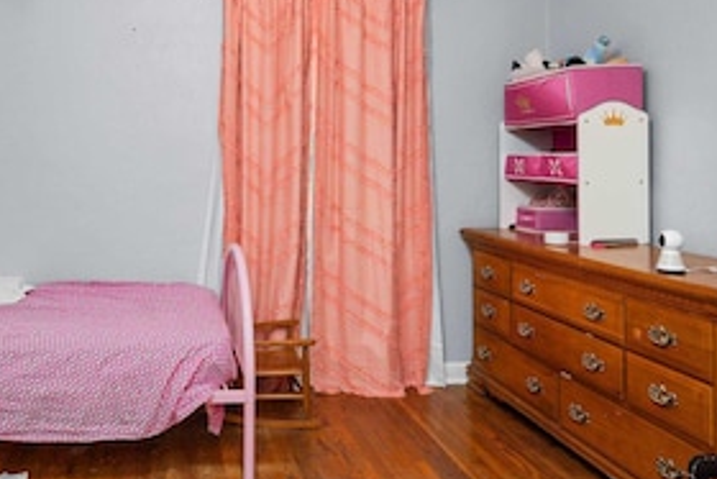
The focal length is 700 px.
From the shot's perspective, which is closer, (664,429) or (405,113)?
(664,429)

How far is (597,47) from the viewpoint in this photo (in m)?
3.52

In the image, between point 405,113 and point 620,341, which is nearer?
point 620,341

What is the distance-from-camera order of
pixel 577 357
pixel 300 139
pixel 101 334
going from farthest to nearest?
1. pixel 300 139
2. pixel 577 357
3. pixel 101 334

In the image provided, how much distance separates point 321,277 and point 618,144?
5.01 feet

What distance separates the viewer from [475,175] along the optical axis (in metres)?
4.20

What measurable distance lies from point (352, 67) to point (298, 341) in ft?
4.88

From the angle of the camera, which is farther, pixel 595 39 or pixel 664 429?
pixel 595 39

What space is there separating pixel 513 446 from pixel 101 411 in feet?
5.97

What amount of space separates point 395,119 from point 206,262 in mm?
1291

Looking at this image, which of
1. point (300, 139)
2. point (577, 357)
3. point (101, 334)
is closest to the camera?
point (101, 334)

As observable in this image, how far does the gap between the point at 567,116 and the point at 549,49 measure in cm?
89

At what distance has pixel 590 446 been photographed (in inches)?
125

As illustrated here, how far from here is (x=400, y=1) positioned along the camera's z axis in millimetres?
3850

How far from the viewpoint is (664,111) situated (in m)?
3.46

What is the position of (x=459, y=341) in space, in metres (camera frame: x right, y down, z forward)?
(0.51, 0.55, 4.27)

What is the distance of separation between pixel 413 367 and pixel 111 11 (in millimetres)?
2538

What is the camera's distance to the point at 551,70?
3625mm

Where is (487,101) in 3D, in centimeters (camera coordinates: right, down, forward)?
(68, -79, 417)

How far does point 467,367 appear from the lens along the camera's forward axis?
13.9ft

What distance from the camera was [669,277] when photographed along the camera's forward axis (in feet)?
8.71

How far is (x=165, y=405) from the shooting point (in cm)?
263

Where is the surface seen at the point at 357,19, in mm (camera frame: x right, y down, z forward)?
(-20, -1195, 3791)
